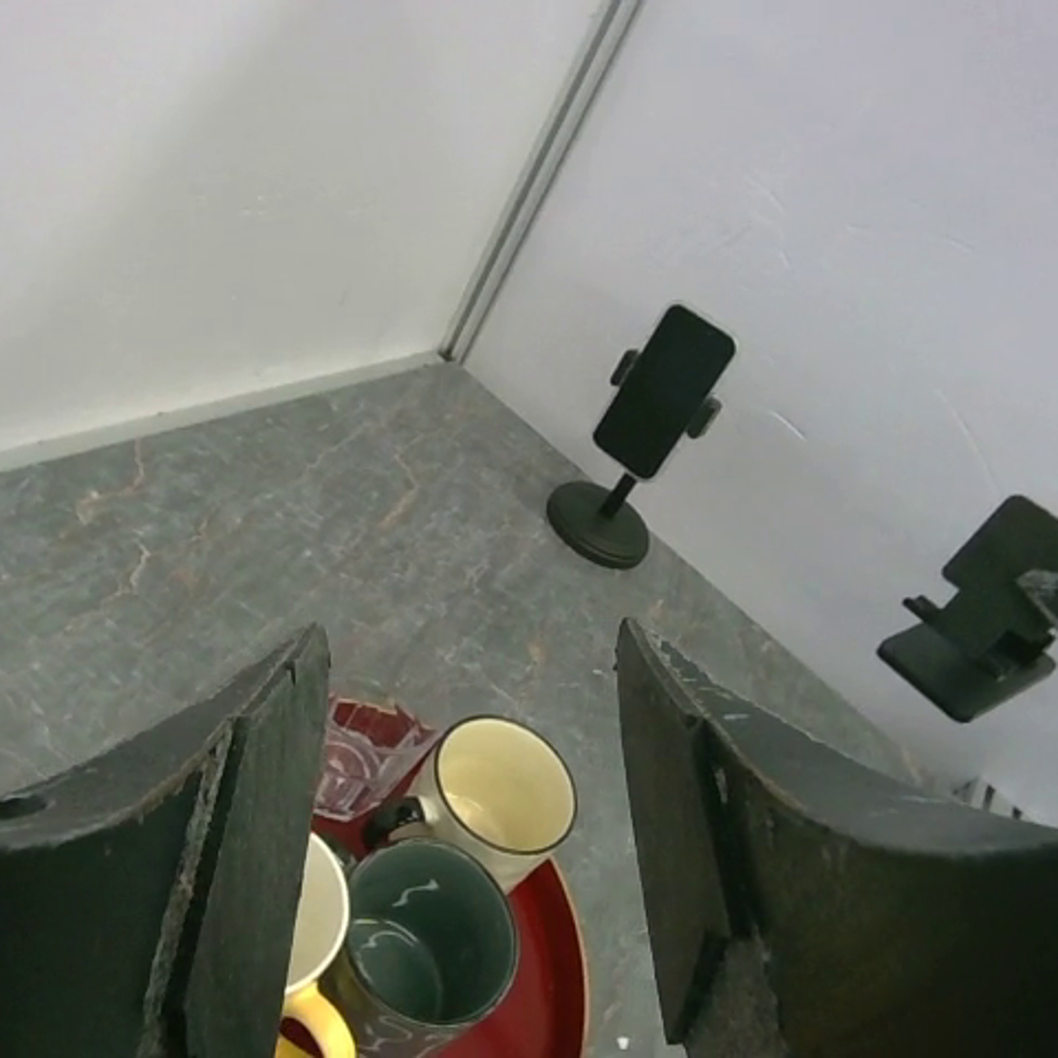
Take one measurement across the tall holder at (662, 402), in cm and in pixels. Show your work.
Actual size: about 24.5 cm
Opposite edges: (582, 554), (703, 320)
Apparent size = sqrt((703 - 582)^2 + (554 - 320)^2) = 263 px
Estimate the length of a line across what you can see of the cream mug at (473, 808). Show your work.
Actual size: about 8.0 cm
Opposite edges: (425, 765), (537, 865)
Apparent size = sqrt((537 - 425)^2 + (865 - 765)^2) = 150 px
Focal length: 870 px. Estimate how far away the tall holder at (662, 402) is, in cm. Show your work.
Distance = focal length * actual size / apparent size = 870 * 24.5 / 263 = 81.0 cm
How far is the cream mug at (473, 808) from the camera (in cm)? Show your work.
Distance = focal length * actual size / apparent size = 870 * 8.0 / 150 = 46.4 cm
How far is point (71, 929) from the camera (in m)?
0.056
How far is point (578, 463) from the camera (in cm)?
101.3
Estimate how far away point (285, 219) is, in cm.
70.5
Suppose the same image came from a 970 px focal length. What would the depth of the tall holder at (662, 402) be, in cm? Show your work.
Distance = focal length * actual size / apparent size = 970 * 24.5 / 263 = 90.4 cm
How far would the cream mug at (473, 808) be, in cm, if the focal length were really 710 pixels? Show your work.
Distance = focal length * actual size / apparent size = 710 * 8.0 / 150 = 37.9 cm
